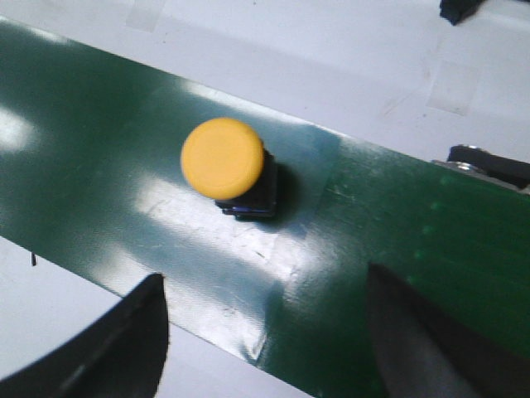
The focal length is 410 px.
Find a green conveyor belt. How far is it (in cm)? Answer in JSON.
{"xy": [96, 198], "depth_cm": 27.3}
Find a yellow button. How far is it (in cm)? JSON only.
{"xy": [221, 157], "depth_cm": 16.6}
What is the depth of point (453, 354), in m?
0.071
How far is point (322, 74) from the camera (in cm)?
33.8
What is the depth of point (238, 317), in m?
0.240
